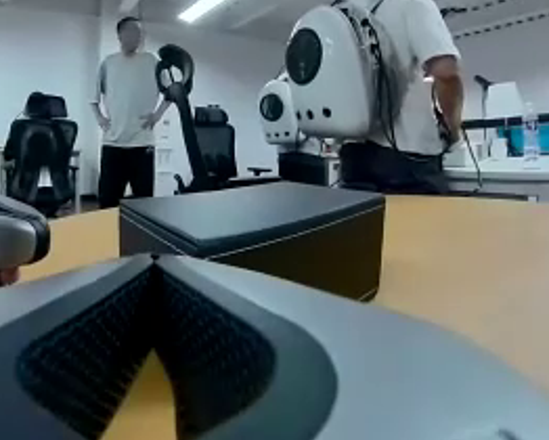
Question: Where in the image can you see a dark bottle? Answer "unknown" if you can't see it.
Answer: unknown

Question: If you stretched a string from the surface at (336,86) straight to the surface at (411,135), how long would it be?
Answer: 30.5 cm

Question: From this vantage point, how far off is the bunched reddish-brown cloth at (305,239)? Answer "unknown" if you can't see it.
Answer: unknown

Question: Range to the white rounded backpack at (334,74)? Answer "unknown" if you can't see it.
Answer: 89.8 cm

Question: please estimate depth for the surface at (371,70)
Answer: 90.2 cm

